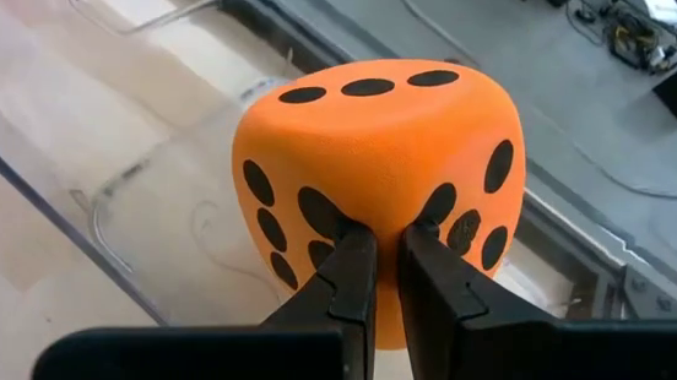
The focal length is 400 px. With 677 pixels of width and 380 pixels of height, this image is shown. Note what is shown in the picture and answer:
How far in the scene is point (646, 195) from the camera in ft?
5.73

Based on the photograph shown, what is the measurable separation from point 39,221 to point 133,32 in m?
0.12

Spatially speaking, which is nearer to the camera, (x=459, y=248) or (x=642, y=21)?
(x=459, y=248)

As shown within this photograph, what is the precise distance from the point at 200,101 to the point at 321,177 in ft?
0.49

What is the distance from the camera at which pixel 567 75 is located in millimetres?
1996

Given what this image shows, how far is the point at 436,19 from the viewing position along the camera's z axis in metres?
1.85

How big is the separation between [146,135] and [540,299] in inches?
9.52

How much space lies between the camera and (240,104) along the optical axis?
0.767 ft

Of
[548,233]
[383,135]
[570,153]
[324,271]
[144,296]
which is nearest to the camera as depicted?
[324,271]

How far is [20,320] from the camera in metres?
0.16

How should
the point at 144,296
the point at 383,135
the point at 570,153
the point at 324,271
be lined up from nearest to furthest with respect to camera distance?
the point at 324,271, the point at 383,135, the point at 144,296, the point at 570,153

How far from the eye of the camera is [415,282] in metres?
0.08

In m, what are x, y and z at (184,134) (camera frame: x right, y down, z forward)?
(-0.081, -0.030, 0.214)

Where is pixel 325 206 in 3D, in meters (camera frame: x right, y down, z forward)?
(-0.003, 0.004, 0.107)

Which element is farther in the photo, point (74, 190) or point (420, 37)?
point (420, 37)

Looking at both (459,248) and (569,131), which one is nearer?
(459,248)

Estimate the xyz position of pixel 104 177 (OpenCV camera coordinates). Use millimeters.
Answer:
(-110, -6, 192)

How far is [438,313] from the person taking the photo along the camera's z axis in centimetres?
6.9

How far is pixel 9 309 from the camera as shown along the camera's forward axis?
15.9 cm

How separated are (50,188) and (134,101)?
6.0cm

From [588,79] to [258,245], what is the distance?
7.908 ft

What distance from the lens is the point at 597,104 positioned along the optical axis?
1.96 meters

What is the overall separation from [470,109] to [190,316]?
0.14 metres
